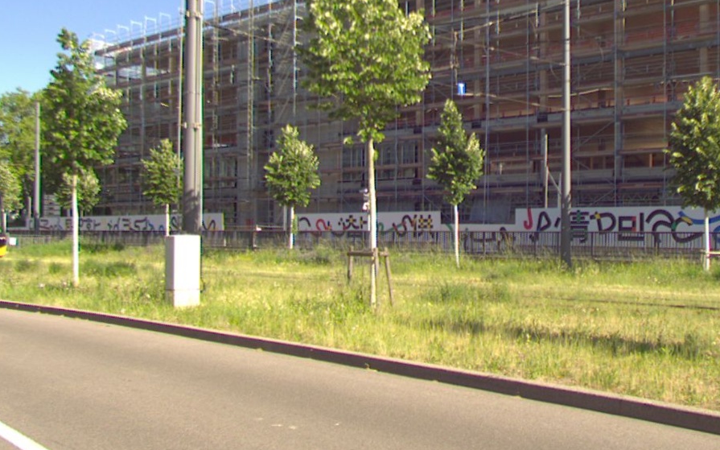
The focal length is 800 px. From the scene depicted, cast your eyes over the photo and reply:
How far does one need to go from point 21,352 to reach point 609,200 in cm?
4223

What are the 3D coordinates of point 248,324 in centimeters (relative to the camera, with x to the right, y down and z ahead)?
(-156, 137, 1168)

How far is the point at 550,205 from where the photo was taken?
50817 millimetres

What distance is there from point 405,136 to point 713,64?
23.1 m

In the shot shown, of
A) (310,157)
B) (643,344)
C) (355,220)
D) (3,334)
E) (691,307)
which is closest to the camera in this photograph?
(643,344)

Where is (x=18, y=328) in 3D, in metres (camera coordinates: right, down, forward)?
(-5.17, 1.52, 12.95)

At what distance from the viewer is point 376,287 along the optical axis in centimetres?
1263

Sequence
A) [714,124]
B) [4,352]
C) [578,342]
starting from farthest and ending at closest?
[714,124] → [4,352] → [578,342]

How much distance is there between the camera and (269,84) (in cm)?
7411

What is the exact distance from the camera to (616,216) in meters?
40.1

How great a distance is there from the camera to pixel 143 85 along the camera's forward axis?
8189cm

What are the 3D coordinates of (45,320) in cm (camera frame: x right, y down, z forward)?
(-514, 153, 1392)

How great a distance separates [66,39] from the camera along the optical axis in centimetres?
2036

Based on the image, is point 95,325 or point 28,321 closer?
point 95,325

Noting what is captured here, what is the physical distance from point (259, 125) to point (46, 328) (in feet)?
189

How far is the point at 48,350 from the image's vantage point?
10341 millimetres

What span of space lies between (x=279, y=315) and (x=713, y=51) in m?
41.0

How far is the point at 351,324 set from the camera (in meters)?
11.1

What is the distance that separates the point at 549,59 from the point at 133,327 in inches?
1627

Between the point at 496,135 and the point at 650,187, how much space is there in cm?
1200

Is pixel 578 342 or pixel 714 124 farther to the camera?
pixel 714 124

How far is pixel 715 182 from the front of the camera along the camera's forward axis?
23485 mm

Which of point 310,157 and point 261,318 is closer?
point 261,318
